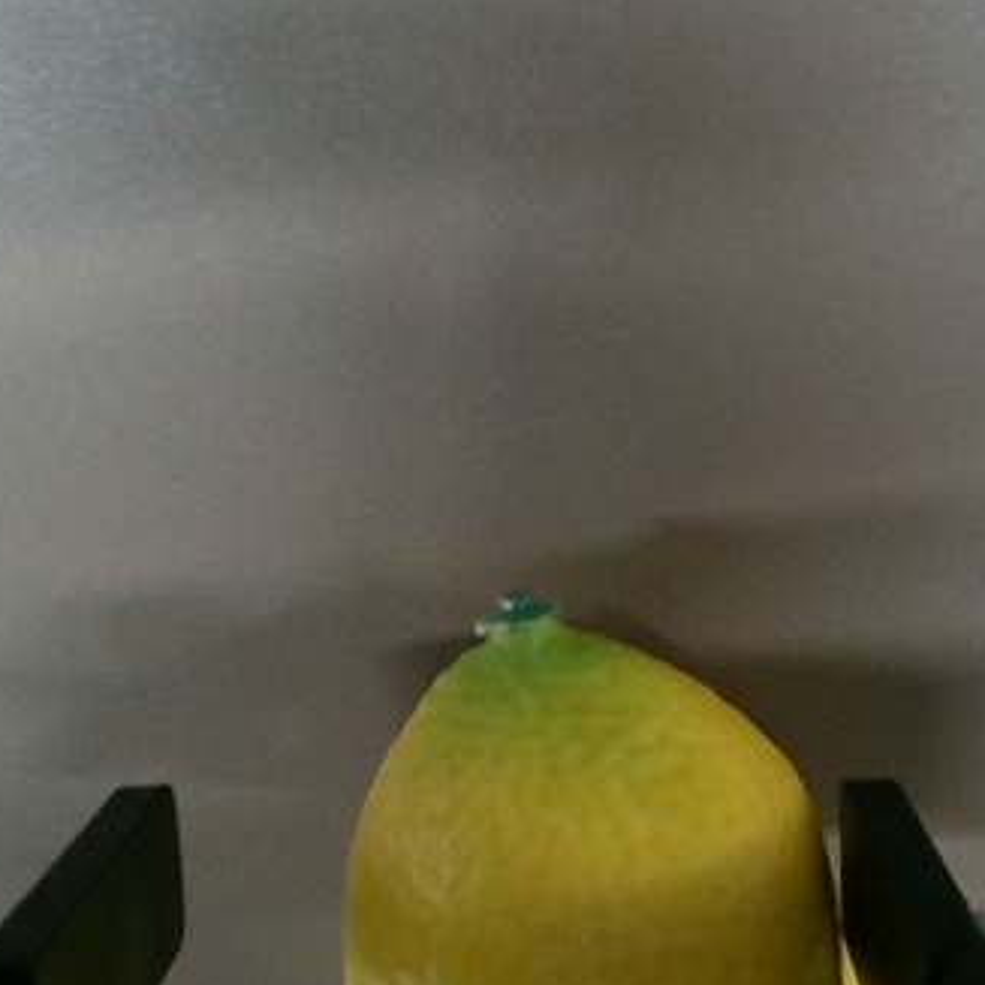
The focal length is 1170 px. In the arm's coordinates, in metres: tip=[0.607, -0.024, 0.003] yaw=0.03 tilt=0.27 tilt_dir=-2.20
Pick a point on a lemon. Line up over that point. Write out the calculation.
Lemon: at (591, 899)
Spot straight below the gripper: (512, 802)
Error right in the picture: about 0.017 m
Error up in the picture: about 0.017 m (as if seen from straight overhead; perspective puts the point's pixel below the landing spot)
Picture right, in the arm's axes = (cos(yaw), sin(yaw)) = (cos(0.03), sin(0.03)) = (1.000, 0.030)
Picture up, in the arm's axes = (-sin(yaw), cos(yaw)) = (-0.030, 1.000)
Move = error right * picture right + error up * picture up = 0.017 * (1.000, 0.030) + 0.017 * (-0.030, 1.000) = (0.016, 0.018) m
New position = tip + move = (0.607, -0.024) + (0.016, 0.018) = (0.623, -0.006) m
Distance to move = sqrt(0.016^2 + 0.018^2) = 0.024 m
Lined up to begin with (within 0.02 m)? 0.024 >= 0.02, so no
